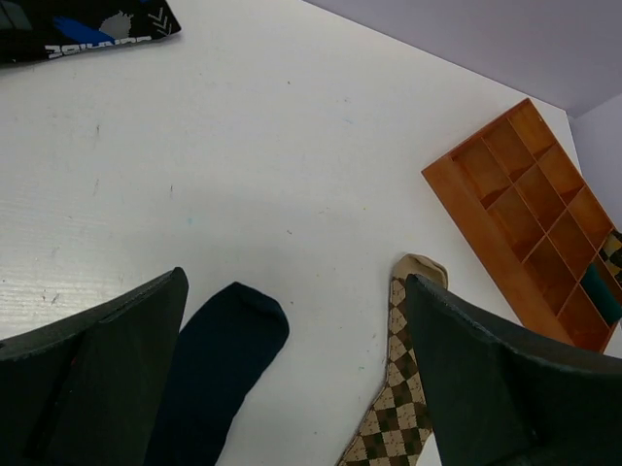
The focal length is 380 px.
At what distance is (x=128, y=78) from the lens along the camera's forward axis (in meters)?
0.381

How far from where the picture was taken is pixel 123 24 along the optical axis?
1.233 feet

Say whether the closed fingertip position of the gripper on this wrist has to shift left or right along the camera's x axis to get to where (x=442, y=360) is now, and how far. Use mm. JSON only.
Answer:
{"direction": "right", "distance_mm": 44}

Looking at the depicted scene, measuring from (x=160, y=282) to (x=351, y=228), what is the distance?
335 millimetres

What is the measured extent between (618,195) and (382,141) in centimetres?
51.4

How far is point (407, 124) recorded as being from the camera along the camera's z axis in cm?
53.9

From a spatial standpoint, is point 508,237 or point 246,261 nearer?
point 246,261

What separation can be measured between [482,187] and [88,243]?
0.507m

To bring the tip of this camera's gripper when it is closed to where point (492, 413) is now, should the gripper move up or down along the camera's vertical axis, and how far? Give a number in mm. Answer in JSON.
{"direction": "down", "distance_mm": 19}

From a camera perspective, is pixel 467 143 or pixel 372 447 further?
pixel 467 143

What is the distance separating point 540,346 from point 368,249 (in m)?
0.371

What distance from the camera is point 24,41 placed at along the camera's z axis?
0.331 metres

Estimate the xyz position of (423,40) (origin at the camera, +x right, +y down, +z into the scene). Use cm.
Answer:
(17.8, -30.5, 58.9)

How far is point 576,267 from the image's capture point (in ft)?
1.849

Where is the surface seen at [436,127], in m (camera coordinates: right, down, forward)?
(0.190, -0.161, 0.565)

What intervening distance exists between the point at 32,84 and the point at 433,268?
0.451 m

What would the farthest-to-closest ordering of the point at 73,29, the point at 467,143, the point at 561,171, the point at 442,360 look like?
1. the point at 561,171
2. the point at 467,143
3. the point at 73,29
4. the point at 442,360

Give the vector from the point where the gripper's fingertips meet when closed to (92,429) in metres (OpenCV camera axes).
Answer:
(-0.044, 0.027, -0.063)

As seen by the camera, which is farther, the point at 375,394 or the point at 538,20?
the point at 538,20

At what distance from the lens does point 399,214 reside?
0.486 meters

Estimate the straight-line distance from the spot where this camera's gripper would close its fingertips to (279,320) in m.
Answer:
0.215

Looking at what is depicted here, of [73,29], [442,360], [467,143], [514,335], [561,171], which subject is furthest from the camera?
[561,171]

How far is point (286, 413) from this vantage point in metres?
0.356

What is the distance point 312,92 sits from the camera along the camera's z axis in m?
0.479

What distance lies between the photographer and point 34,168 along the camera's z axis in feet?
1.056

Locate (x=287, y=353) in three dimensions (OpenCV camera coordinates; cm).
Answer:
(-2.2, 11.6, 37.2)

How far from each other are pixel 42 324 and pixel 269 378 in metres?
0.194
